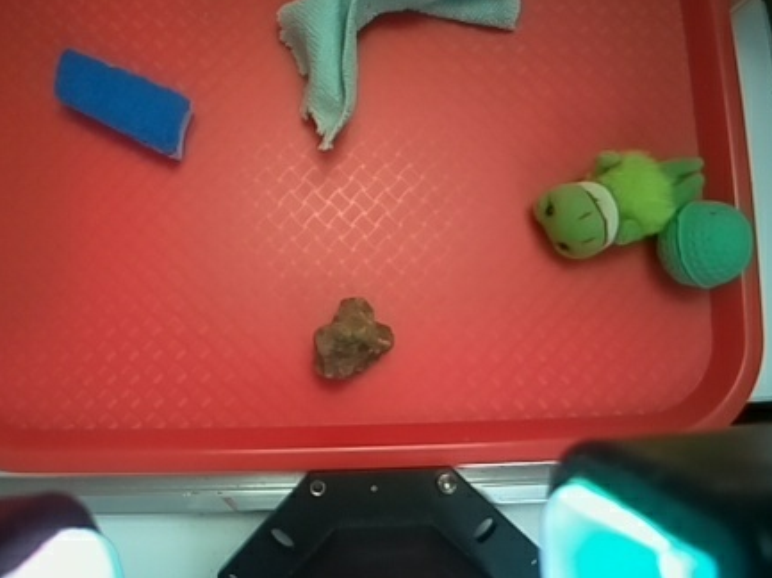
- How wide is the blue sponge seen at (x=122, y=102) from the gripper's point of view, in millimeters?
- The physical width of the blue sponge seen at (x=122, y=102) comes out to 27 millimeters.
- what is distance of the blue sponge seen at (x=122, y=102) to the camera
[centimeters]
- The camera sees the blue sponge seen at (x=122, y=102) at a depth of 26.6 centimeters.
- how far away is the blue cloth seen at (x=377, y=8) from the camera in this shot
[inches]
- The camera is separated from the blue cloth seen at (x=377, y=8) by 10.6 inches.
